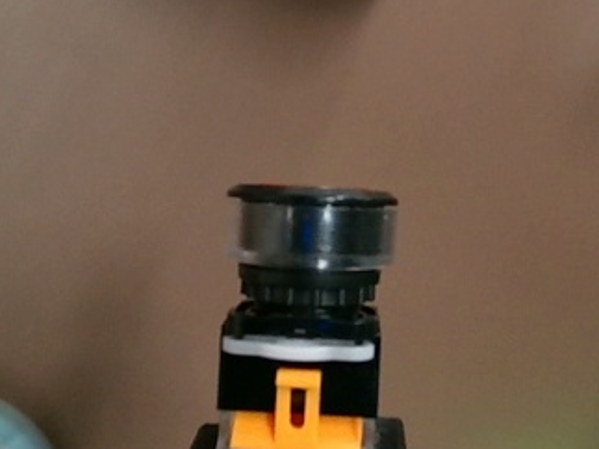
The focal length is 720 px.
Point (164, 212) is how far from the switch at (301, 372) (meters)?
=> The actual distance between the switch at (301, 372) and point (164, 212) is close to 0.301 m.
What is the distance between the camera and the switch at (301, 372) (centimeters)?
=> The switch at (301, 372) appears at a camera distance of 13.1 cm.
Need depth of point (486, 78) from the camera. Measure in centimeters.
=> Point (486, 78) has a depth from the camera of 52.5 cm.
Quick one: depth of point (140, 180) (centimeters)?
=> The distance from the camera to point (140, 180) is 41.1 cm.
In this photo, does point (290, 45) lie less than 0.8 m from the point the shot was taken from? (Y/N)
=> Y
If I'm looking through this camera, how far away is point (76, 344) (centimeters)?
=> Point (76, 344) is at a depth of 40.7 cm.
